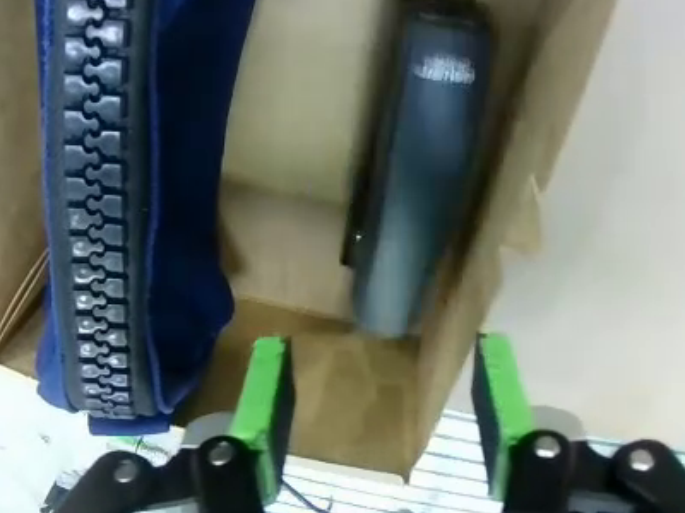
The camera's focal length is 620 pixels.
Looking at this photo, what's the depth of the box wall at pixel (577, 48)? [cm] Number only. It may not be in the frame, in which case answer "skip".
14.2
Find the navy pencil case and give the pixel. It may not be in the frame, in which case answer "skip".
(131, 120)
Point to a black stapler. It may not be in the frame, in which case answer "skip".
(423, 187)
